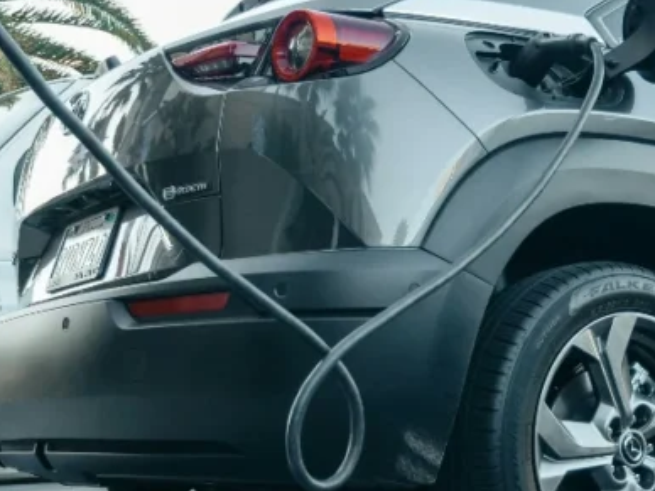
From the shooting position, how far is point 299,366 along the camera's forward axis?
273cm

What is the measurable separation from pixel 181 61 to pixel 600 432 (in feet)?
3.80

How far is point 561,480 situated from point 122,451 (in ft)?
2.96

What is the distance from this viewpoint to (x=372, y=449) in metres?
2.73

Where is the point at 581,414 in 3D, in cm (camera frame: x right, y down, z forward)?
(52, 35, 301)

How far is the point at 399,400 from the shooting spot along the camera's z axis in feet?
8.98

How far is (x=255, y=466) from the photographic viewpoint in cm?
281

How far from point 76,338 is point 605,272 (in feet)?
3.64

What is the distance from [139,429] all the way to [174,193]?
1.57ft

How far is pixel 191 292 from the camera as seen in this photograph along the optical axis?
2910mm

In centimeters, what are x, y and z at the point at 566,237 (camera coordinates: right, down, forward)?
(53, -2, 325)

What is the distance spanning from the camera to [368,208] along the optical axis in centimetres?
278

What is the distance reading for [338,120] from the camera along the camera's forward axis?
2.81 meters

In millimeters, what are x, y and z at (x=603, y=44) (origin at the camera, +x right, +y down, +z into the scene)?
(595, -434, 3184)

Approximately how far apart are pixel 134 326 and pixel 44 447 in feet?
1.74

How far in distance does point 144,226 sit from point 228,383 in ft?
1.50

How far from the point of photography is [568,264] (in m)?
3.21

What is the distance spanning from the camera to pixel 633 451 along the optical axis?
3024mm
